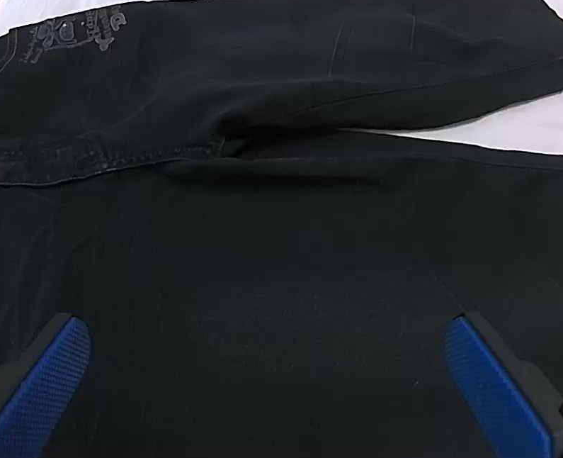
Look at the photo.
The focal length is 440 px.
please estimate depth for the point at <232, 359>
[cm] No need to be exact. about 22 cm
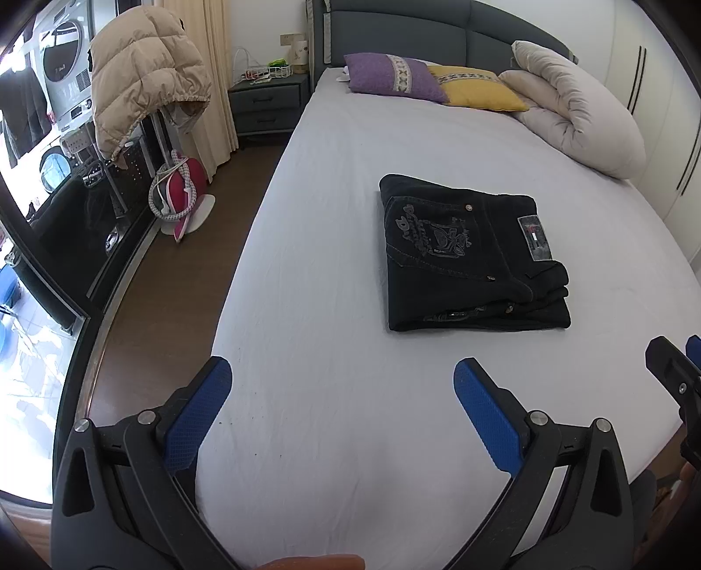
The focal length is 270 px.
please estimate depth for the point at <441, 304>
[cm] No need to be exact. about 22 cm
